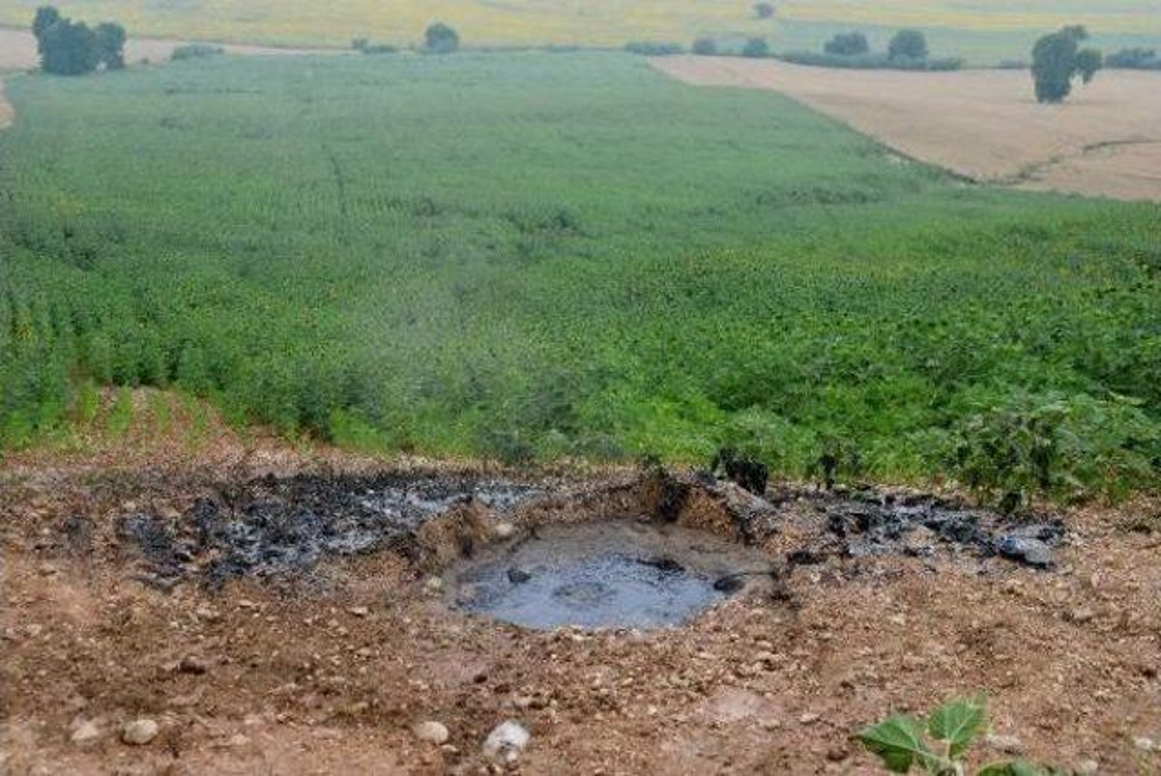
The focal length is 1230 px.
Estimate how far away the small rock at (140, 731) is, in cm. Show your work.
Endpoints: (121, 731), (159, 731)
Physical span ≈ 19.9 cm
Span in pixels = 159 − 121 = 38 px
Distance = focal length × physical span ÷ span in pixels = 1230 × 19.9 ÷ 38 = 644.1 cm
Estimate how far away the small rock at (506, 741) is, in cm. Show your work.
Endpoints: (518, 722), (495, 762)
Physical span ≈ 24.4 cm
Span in pixels = √((518 − 495)² + (762 − 722)²) = 46 px
Distance = focal length × physical span ÷ span in pixels = 1230 × 24.4 ÷ 46 = 652.4 cm
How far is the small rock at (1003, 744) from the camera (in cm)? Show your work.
Endpoints: (985, 742), (1022, 745)
Physical span ≈ 19.3 cm
Span in pixels = √((1022 − 985)² + (745 − 742)²) = 37 px
Distance = focal length × physical span ÷ span in pixels = 1230 × 19.3 ÷ 37 = 641.6 cm
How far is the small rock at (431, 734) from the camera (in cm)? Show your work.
Endpoints: (413, 727), (450, 736)
Physical span ≈ 20.6 cm
Span in pixels = √((450 − 413)² + (736 − 727)²) = 38 px
Distance = focal length × physical span ÷ span in pixels = 1230 × 20.6 ÷ 38 = 666.8 cm
